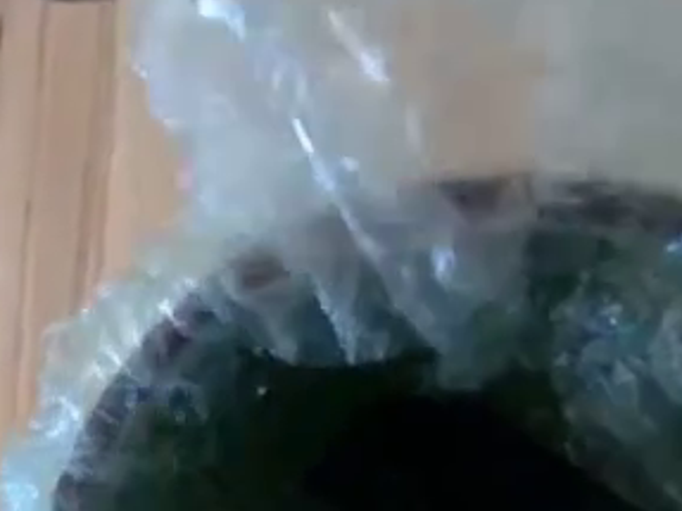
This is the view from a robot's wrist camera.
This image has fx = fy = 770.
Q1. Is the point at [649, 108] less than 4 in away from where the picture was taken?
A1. No.

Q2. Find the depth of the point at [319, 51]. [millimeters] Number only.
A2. 161

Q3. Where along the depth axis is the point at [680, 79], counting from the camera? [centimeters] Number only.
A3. 14.5

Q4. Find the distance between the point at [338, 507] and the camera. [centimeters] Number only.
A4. 6.6

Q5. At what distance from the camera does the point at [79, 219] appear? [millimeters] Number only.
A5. 178

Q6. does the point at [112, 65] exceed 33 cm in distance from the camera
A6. No.

